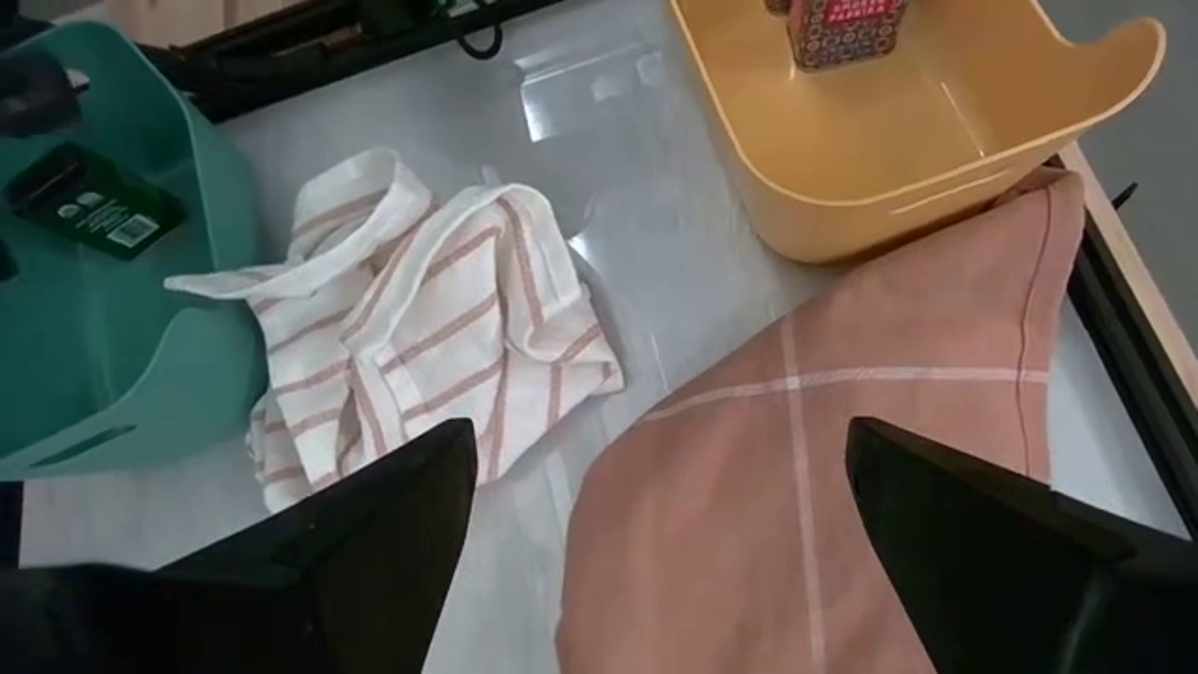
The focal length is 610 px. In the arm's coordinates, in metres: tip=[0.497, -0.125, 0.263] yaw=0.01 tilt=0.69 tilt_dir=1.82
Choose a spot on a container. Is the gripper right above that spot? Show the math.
Container: at (875, 146)
Where the gripper would land: (713, 501)
Offset right in the image ≈ 0.113 m
Offset up in the image ≈ 0.220 m
Image right, in the arm's axes = (cos(yaw), sin(yaw)) = (cos(0.01), sin(0.01)) = (1.000, 0.010)
Image up, in the arm's axes = (-sin(yaw), cos(yaw)) = (-0.010, 1.000)
Move = offset right × image right + offset up × image up = 0.113 × (1.000, 0.010) + 0.220 × (-0.010, 1.000) = (0.111, 0.221) m
Goal = tip + move = (0.497, -0.125) + (0.111, 0.221) = (0.608, 0.096) m
Length of the move = √(0.111² + 0.221²) = 0.247 m
Lined up (within 0.02 m)? 0.247 ≥ 0.02, so no
